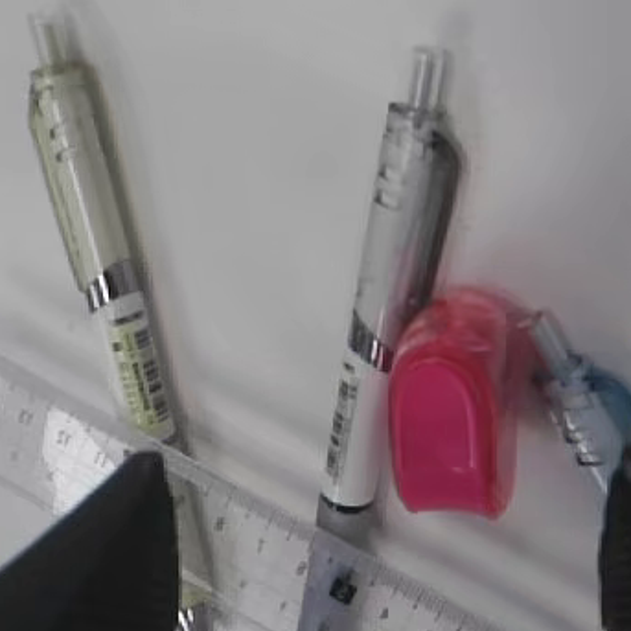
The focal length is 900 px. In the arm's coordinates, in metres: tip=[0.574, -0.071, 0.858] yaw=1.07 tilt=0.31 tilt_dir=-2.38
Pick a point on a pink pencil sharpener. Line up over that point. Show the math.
Pink pencil sharpener: at (455, 405)
Where the gripper would land: (436, 375)
Error right in the picture ≈ 0.003 m
Error up in the picture ≈ -0.004 m
Picture right, in the arm's axes = (cos(yaw), sin(yaw)) = (cos(1.07), sin(1.07)) = (0.480, 0.877)
Picture up, in the arm's axes = (-sin(yaw), cos(yaw)) = (-0.877, 0.480)
Move = error right * picture right + error up * picture up = 0.003 * (0.480, 0.877) + (-0.004) * (-0.877, 0.480) = (0.005, 0.001) m
Target = tip + move = (0.574, -0.071) + (0.005, 0.001) = (0.579, -0.070) m
Distance to move = sqrt(0.005^2 + 0.001^2) = 0.005 m
Already lined up (within 0.02 m)? 0.005 < 0.02, so yes
